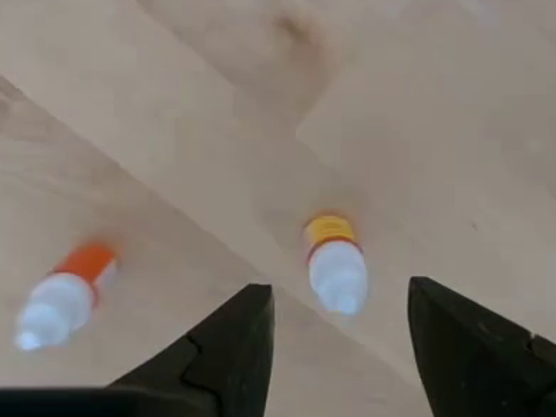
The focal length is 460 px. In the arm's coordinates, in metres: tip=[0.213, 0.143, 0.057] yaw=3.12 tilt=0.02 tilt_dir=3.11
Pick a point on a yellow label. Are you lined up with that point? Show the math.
Yellow label: at (329, 227)
Where the gripper would land: (322, 204)
Gap right in the picture: about 0.002 m
Gap up in the picture: about -0.006 m
Picture right, in the arm's axes = (cos(yaw), sin(yaw)) = (cos(3.12), sin(3.12)) = (-1.000, 0.022)
Picture up, in the arm's axes = (-sin(yaw), cos(yaw)) = (-0.022, -1.000)
Move = gap right * picture right + gap up * picture up = 0.002 * (-1.000, 0.022) + (-0.006) * (-0.022, -1.000) = (-0.002, 0.006) m
Target = tip + move = (0.213, 0.143) + (-0.002, 0.006) = (0.211, 0.149) m
Length of the move = sqrt((-0.002)^2 + 0.006^2) = 0.006 m
Lined up (within 0.02 m)? 0.006 < 0.02, so yes
